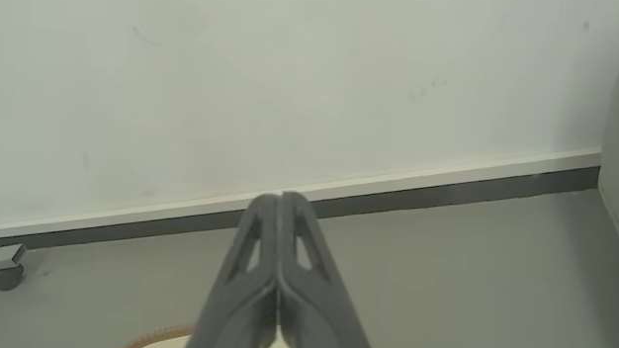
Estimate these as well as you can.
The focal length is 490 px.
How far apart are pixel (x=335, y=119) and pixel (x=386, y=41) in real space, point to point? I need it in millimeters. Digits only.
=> 127
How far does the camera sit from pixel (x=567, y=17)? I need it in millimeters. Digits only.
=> 560
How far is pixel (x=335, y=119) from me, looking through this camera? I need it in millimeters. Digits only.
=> 677
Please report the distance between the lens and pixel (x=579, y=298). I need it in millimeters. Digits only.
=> 566
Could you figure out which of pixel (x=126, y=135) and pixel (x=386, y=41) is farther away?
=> pixel (x=126, y=135)
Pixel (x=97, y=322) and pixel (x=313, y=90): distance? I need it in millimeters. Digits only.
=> 486
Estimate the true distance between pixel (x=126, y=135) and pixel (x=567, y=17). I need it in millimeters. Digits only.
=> 611
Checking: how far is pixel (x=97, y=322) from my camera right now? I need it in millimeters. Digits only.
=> 736
